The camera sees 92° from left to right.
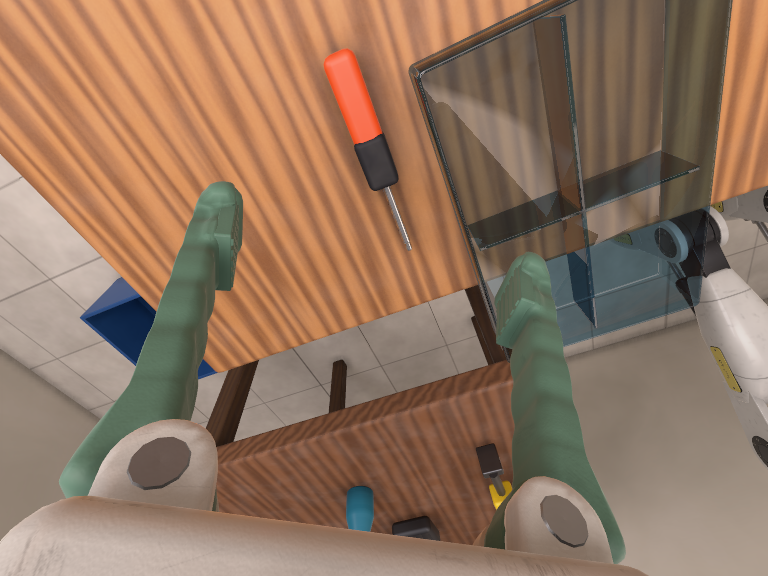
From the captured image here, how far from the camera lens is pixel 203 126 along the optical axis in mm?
346

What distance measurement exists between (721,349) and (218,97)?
93.2 cm

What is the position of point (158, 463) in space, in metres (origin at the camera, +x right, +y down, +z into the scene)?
(-0.039, 0.030, 0.063)

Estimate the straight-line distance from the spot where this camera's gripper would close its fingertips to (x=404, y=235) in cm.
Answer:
22.8

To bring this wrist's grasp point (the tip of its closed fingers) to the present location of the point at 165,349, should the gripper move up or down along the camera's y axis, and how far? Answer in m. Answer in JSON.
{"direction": "down", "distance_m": 0.033}

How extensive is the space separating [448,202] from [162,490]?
1.242 ft

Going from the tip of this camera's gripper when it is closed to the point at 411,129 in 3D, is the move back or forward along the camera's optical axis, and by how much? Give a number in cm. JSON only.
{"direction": "forward", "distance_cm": 18.0}

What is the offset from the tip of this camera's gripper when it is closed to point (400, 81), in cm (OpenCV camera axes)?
(1.7, -16.7, 15.7)

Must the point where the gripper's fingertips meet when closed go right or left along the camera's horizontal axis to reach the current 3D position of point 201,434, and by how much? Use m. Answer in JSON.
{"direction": "left", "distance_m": 0.032}

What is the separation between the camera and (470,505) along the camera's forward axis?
0.81m

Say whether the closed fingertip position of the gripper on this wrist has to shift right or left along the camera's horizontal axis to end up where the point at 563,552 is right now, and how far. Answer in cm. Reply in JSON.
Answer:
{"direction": "right", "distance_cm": 3.5}

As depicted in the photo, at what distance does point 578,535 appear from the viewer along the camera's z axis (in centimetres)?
7.0

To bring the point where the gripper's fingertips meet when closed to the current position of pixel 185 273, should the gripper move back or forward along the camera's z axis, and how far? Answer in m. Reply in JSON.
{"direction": "back", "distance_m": 0.064}

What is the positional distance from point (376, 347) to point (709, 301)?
110.7 cm

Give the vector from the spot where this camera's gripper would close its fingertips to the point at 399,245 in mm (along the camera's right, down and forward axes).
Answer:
(20, -30, 252)

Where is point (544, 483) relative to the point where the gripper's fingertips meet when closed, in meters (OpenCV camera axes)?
(0.036, 0.060, -0.098)

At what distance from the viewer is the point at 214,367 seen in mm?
527

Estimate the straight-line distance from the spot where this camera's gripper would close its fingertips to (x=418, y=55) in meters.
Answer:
0.24

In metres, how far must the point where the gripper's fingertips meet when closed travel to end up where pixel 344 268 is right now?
0.27

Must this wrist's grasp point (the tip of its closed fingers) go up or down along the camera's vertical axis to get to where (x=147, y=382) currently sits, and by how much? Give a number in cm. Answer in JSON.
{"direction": "down", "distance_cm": 3.9}
